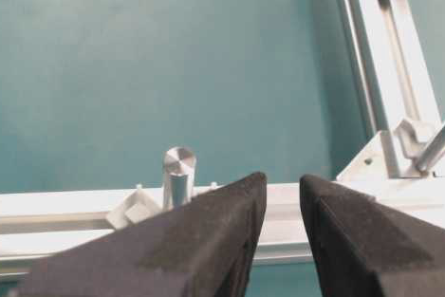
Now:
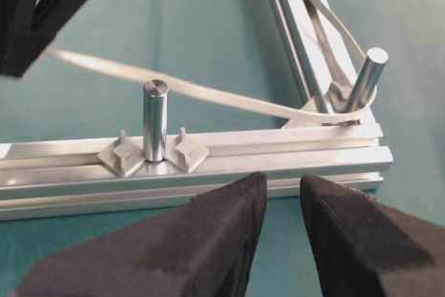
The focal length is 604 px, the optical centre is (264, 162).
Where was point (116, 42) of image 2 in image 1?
[142, 34]
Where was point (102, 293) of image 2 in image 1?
on the gripper
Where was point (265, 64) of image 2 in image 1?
[321, 71]
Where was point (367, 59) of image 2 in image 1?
out of view
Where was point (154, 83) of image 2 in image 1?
[177, 155]
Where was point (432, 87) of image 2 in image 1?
out of view
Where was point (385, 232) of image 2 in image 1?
on the gripper
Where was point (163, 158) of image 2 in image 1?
hidden
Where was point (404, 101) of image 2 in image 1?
out of view
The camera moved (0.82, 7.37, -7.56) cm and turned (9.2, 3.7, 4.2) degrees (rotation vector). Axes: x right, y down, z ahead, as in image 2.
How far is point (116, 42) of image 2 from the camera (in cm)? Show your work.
Match in image 1: (142, 34)
Lens distortion: small
Without the rotation = (142, 34) rotated by (-9.2, -3.7, -4.2) degrees = (98, 142)
Disparity in y = 142 - 42 = 100 px
Pixels from centre = 142 - 162 = -20 px
Depth = (focal length × move down - pixels from centre × move ahead) / disparity = (604 × 7.37 - (-20) × (-7.56)) / 100 = (4451.48 - 151.2) / 100 = 4300.28 / 100 = 43.0 cm
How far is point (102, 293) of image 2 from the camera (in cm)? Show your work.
Match in image 1: it moves with the camera, so can't triangulate
Depth ≈ 7.3 cm
